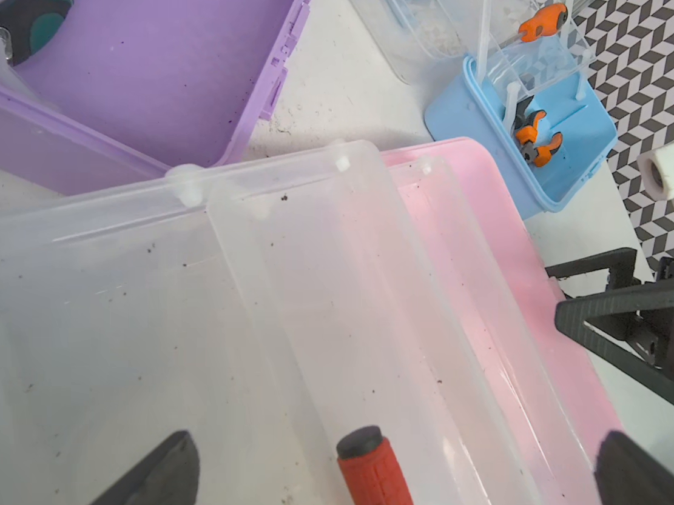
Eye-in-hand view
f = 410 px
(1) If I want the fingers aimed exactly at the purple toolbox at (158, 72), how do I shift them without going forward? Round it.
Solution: 14 cm left; 4 cm up.
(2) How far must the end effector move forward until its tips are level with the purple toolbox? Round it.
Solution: About 22 cm.
